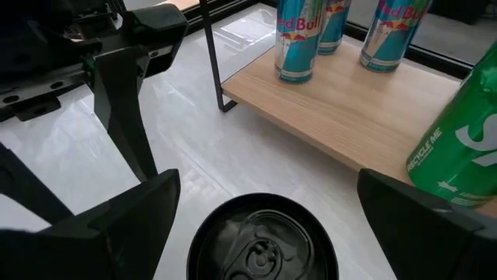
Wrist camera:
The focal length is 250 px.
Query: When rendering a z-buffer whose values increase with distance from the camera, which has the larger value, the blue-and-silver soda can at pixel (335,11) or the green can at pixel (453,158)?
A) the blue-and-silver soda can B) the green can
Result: A) the blue-and-silver soda can
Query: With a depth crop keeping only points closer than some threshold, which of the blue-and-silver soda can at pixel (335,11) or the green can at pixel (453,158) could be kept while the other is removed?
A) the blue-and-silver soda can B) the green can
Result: B) the green can
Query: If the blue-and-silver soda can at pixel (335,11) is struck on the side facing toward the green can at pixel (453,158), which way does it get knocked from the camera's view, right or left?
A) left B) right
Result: A) left
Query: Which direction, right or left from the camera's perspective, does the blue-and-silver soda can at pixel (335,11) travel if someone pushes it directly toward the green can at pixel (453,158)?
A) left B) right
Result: B) right
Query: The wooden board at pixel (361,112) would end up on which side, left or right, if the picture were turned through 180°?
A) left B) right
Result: A) left
